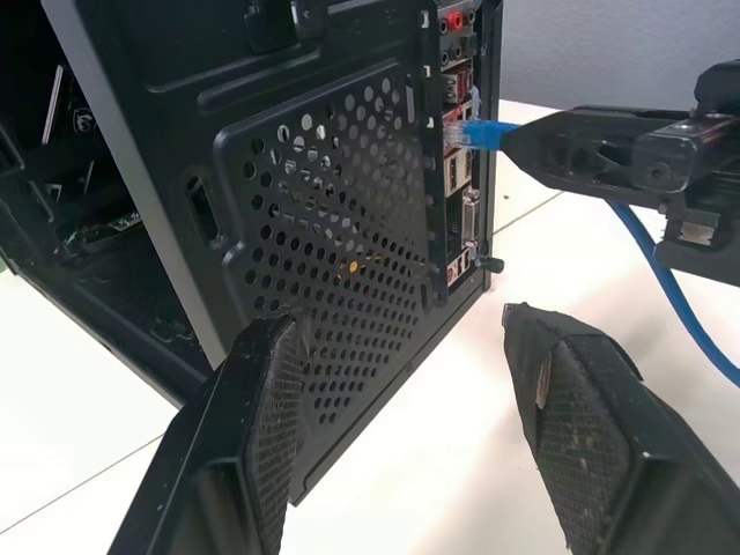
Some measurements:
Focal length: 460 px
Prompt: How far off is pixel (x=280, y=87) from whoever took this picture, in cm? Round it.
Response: About 13 centimetres

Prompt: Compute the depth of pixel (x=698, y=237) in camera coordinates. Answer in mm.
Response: About 128 millimetres

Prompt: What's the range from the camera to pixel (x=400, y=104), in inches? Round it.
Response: About 7 inches

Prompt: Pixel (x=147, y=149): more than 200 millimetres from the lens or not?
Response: No

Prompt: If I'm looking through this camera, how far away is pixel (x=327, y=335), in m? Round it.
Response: About 0.18 metres

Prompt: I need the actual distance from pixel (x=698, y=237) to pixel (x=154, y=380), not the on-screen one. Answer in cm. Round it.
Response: About 25 centimetres

